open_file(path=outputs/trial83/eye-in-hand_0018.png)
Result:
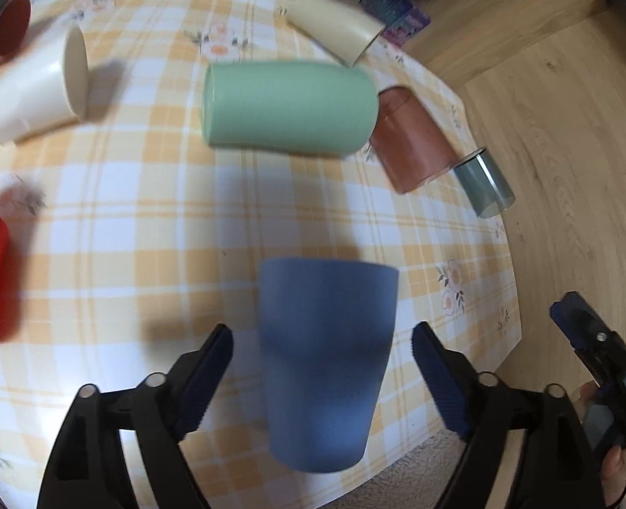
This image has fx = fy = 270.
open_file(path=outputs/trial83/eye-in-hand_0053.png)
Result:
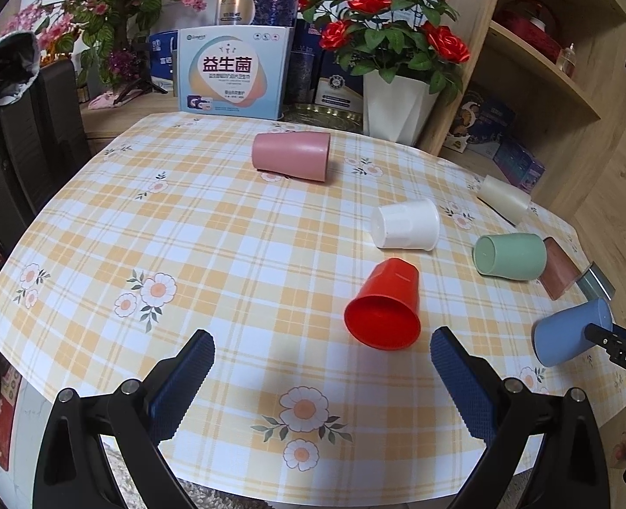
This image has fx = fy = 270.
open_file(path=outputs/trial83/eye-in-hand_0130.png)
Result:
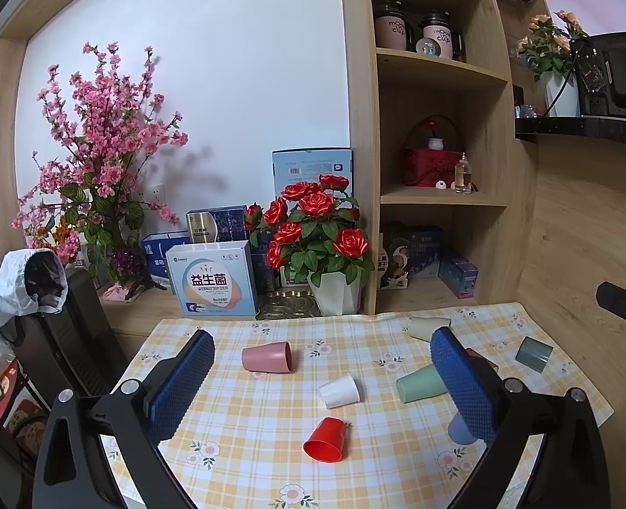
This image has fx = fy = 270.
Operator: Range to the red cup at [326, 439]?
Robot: 13.5 inches
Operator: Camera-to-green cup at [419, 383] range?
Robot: 17.5 inches
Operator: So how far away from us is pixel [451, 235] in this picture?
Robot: 39.4 inches
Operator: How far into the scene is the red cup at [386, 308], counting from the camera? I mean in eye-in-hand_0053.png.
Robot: 9.4 inches
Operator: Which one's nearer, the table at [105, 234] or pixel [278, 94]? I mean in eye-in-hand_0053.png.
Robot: The table at [105, 234]
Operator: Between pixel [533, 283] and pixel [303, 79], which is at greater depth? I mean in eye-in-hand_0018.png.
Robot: Pixel [533, 283]
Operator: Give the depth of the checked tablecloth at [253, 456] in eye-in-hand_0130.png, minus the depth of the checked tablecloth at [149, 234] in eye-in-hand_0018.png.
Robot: 9.3 inches
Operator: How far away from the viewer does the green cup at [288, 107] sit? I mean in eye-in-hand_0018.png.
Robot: 5.3 inches
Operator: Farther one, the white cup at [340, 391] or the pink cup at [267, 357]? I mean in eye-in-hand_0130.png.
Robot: The pink cup
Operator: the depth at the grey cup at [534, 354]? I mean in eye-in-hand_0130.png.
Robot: 17.5 inches
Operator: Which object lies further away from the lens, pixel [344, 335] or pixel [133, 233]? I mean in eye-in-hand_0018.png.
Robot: Pixel [133, 233]
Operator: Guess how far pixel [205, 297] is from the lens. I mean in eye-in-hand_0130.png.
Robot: 32.1 inches
